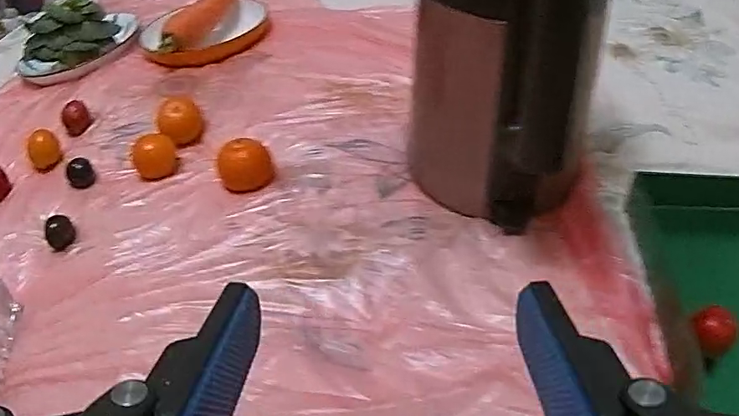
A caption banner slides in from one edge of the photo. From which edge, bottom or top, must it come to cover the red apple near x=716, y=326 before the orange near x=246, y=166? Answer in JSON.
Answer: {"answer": "bottom"}
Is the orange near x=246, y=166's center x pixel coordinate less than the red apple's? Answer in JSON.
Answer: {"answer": "yes"}
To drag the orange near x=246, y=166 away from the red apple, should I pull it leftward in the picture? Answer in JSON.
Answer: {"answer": "yes"}
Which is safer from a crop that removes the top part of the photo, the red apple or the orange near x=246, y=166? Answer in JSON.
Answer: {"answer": "the red apple"}
